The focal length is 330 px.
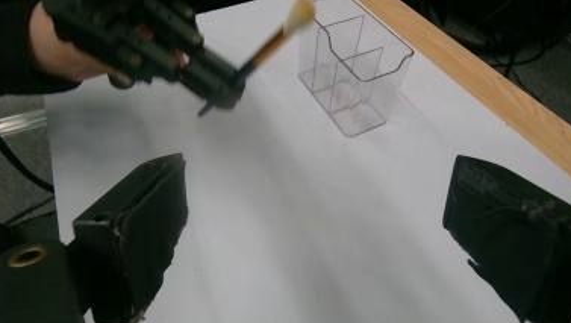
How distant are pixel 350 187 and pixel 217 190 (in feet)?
0.452

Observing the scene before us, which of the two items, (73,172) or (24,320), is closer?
(24,320)

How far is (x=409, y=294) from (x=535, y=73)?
160.5 centimetres

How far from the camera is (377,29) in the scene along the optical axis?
34.8 cm

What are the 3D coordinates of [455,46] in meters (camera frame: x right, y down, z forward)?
(0.270, -0.183, 0.520)

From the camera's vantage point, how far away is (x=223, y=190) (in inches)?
13.35

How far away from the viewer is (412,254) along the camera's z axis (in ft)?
0.992

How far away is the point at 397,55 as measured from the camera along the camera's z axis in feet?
1.083

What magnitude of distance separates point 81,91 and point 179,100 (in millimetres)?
133

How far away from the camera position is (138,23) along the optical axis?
230 millimetres

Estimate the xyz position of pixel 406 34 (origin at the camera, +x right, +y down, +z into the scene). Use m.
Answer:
(0.200, -0.210, 0.540)

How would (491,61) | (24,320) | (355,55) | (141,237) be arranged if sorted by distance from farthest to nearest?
1. (491,61)
2. (355,55)
3. (141,237)
4. (24,320)

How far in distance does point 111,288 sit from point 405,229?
294 millimetres

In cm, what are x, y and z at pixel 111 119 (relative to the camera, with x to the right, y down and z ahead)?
(-21.1, -5.2, 39.5)

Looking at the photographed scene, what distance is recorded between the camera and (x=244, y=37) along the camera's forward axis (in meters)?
0.493

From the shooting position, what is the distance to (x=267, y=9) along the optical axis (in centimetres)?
53.7

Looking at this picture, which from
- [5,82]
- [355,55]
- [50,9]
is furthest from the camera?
[355,55]

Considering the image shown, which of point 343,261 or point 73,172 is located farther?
point 73,172

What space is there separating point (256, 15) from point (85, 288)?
20.73 inches

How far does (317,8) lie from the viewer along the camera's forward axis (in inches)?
14.72

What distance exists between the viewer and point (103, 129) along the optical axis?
1.264ft

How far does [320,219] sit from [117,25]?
0.232 m

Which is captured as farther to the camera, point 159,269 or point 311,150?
point 311,150
